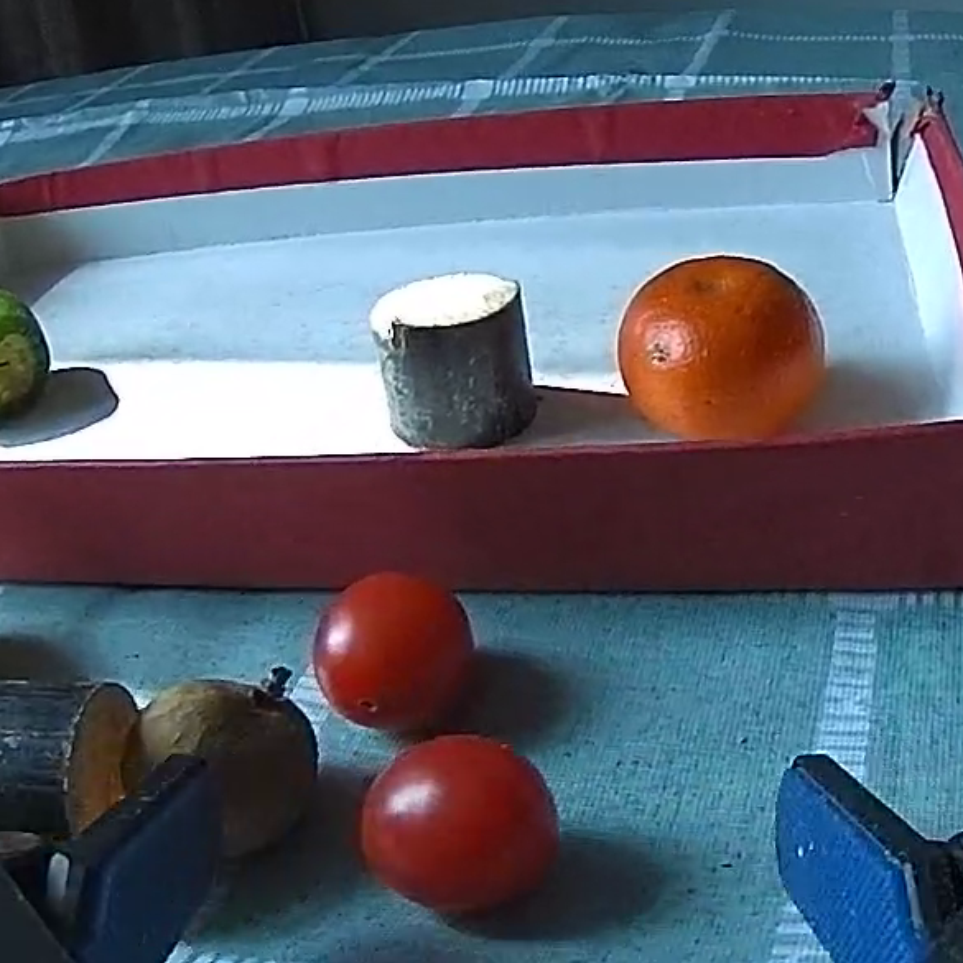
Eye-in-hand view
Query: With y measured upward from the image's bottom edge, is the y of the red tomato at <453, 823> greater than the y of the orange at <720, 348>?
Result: no
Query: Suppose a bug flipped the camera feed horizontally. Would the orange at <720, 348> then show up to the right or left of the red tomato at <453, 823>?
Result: left
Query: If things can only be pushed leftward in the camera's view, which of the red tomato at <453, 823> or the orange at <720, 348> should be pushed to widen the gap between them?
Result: the red tomato
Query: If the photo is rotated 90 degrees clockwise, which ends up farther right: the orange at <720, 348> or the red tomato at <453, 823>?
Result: the orange
